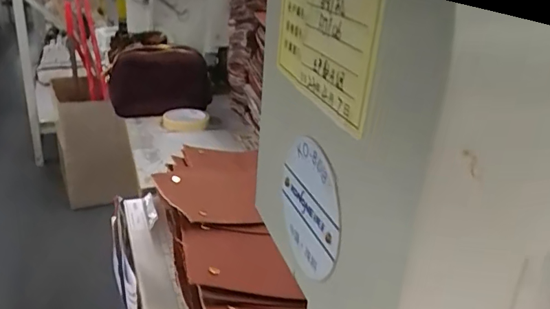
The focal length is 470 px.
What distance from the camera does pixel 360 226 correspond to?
17.0 cm

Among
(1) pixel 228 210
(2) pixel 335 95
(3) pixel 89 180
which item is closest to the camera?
(2) pixel 335 95

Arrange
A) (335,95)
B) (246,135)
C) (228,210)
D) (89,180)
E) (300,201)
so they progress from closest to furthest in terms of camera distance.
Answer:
(335,95) < (300,201) < (228,210) < (246,135) < (89,180)

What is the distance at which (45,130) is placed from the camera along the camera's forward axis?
77.31 inches

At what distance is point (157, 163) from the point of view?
2.473ft

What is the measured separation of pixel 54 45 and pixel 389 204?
2.793 m

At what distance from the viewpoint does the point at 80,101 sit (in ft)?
5.615

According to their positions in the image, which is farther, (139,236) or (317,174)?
(139,236)

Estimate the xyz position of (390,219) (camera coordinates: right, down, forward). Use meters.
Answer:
(0.039, 0.022, 0.159)

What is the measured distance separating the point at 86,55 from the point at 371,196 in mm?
1870

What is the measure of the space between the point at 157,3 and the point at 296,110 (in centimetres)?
91.8

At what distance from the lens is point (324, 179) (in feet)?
0.515

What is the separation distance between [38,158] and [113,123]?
1.846ft

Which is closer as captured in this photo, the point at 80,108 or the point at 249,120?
the point at 249,120

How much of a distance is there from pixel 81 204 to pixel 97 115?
0.320 m

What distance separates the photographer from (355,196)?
15.8 centimetres

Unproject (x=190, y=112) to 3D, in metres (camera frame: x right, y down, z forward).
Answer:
(-0.165, -0.082, 0.929)

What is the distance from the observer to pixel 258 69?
2.553 feet

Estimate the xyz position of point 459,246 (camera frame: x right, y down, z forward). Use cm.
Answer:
(6.1, 3.0, 15.6)

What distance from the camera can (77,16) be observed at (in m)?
1.726

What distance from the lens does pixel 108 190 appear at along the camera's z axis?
1.612 m

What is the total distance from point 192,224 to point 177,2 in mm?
683

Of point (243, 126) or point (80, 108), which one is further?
point (80, 108)
